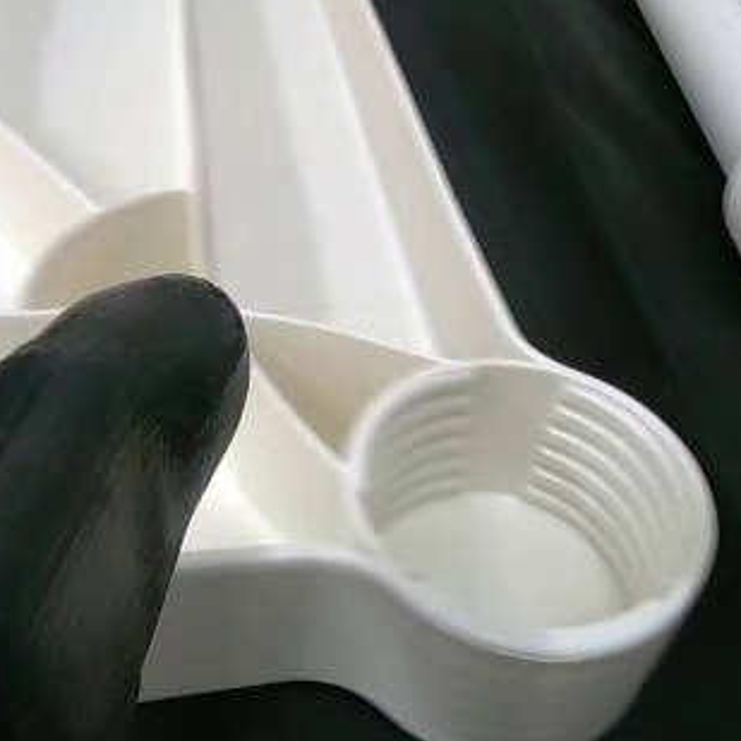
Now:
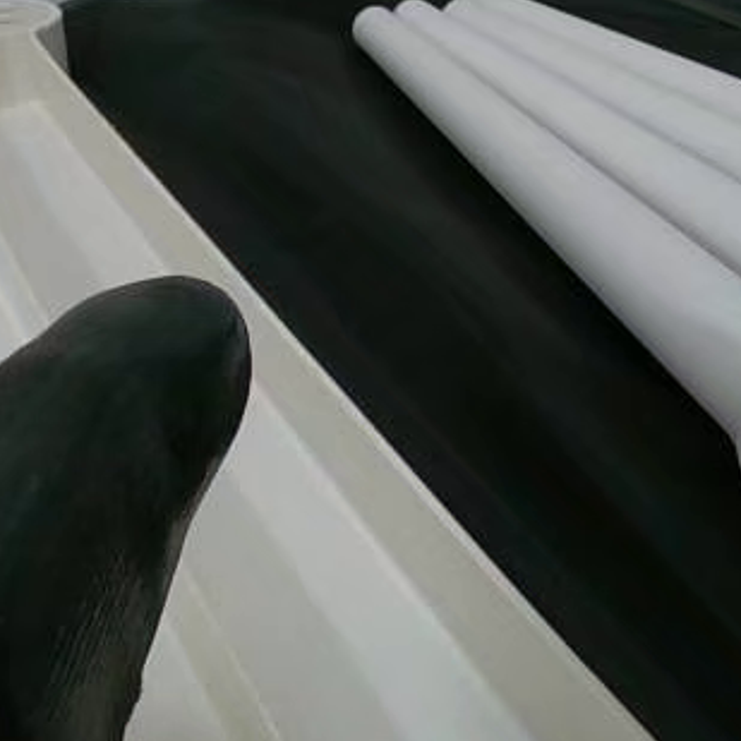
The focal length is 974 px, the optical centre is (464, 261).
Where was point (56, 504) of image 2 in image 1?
on the gripper
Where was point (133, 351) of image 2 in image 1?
on the gripper
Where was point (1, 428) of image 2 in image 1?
on the gripper
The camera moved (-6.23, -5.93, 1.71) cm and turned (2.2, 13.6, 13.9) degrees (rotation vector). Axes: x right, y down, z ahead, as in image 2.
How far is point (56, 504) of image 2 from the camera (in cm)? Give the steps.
Match in image 1: it moves with the camera, so can't triangulate
Depth by eye ≈ 6.4 cm
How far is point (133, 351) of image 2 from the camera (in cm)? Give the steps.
Match in image 1: it moves with the camera, so can't triangulate
Depth by eye ≈ 8.0 cm
